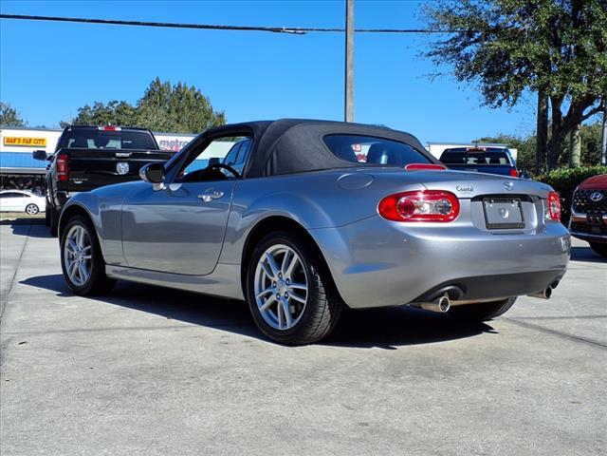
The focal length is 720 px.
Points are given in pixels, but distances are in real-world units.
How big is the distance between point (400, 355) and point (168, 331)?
1.65m

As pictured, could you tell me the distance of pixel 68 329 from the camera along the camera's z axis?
5.01 m

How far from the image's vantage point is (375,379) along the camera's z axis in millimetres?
3787

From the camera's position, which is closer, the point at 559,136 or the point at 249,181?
the point at 249,181

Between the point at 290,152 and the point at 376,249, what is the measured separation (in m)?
1.14

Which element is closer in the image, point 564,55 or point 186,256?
point 186,256

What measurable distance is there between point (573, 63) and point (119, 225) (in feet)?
53.0

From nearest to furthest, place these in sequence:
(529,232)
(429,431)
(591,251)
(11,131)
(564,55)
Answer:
1. (429,431)
2. (529,232)
3. (591,251)
4. (564,55)
5. (11,131)

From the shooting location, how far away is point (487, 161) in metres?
17.3

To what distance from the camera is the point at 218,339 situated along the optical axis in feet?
15.4

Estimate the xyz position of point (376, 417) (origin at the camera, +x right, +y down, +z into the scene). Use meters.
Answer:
(0.32, 0.84, 3.20)

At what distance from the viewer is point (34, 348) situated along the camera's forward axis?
14.6ft

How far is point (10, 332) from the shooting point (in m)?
4.85

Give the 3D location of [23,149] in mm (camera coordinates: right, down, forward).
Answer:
(-16896, -4717, 43594)

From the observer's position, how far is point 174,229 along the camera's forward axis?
17.7 ft

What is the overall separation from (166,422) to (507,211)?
2421 mm

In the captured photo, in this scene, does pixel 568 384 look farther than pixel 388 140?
No

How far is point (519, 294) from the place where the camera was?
175 inches

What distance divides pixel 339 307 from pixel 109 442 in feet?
5.99

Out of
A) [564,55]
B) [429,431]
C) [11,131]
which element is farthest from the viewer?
[11,131]

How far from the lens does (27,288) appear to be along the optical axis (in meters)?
6.86

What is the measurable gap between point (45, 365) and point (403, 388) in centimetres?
199

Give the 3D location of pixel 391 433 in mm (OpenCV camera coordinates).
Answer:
(365, 854, 3008)
